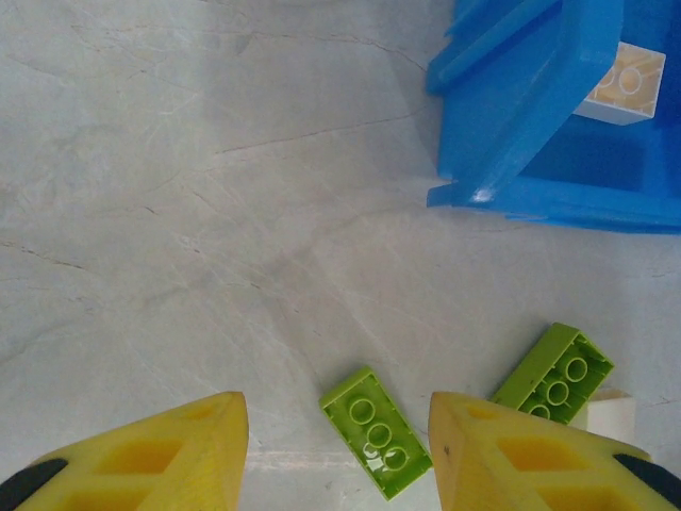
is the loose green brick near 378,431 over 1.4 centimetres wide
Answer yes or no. yes
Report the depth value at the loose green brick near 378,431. approximately 21.0 centimetres
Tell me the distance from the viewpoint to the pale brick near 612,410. approximately 23.1 centimetres
